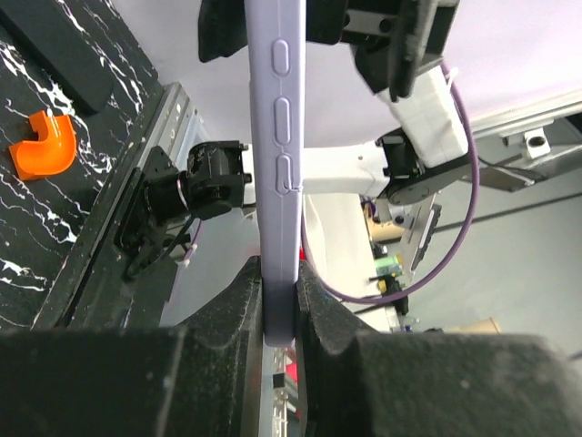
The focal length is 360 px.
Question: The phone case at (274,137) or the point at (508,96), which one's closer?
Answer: phone case at (274,137)

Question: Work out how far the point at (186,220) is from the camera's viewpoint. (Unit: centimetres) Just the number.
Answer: 51.9

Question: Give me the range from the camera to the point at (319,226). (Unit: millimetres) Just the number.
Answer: 1444

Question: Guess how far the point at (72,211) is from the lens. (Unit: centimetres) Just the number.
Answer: 36.8

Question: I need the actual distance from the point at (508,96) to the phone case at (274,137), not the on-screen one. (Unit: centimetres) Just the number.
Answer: 79.3

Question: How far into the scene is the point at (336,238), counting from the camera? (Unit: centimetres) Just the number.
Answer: 285.2

